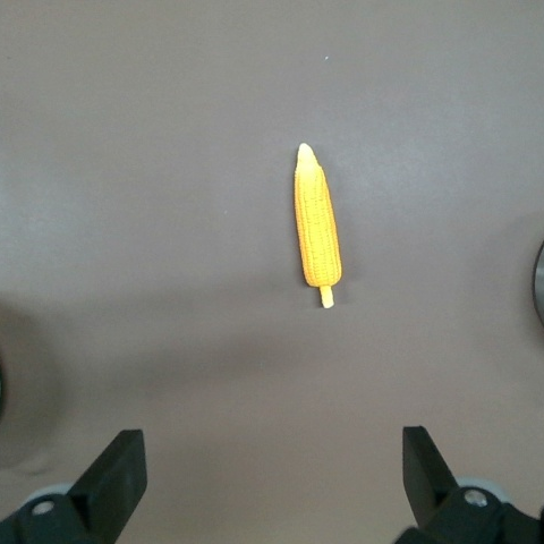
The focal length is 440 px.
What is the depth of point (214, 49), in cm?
55.3
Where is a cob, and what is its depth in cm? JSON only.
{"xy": [315, 223], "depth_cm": 54.6}
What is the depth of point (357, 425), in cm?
61.9
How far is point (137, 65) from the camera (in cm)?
55.6
